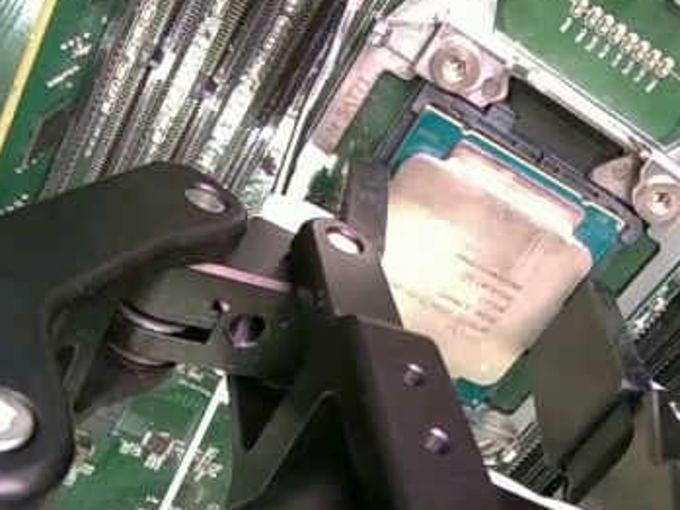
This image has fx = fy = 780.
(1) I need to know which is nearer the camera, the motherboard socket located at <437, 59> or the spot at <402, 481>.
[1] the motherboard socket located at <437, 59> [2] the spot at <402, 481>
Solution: 2
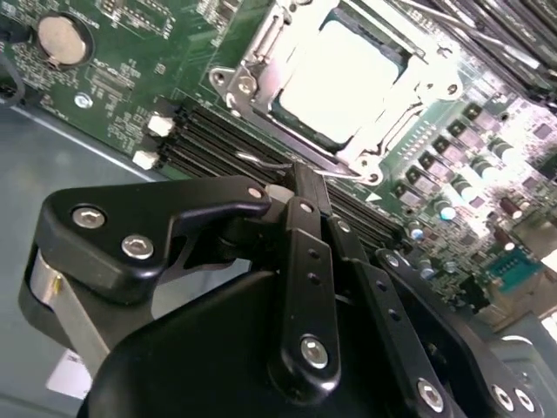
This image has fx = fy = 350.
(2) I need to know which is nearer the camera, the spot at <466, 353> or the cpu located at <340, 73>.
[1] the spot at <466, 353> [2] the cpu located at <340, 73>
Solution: 1
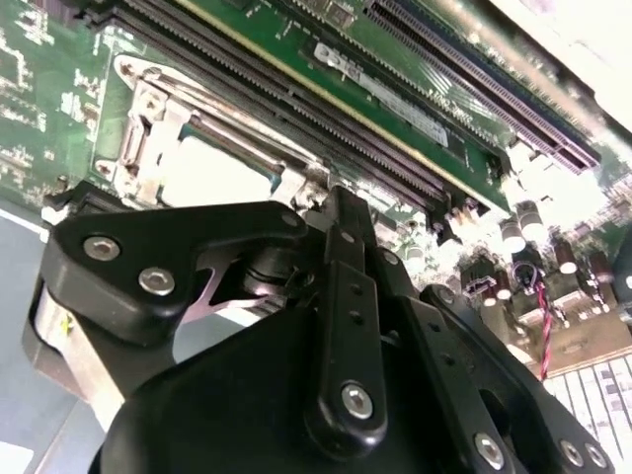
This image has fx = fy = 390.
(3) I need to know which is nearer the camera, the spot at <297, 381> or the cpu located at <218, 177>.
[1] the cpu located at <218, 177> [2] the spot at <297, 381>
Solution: 2
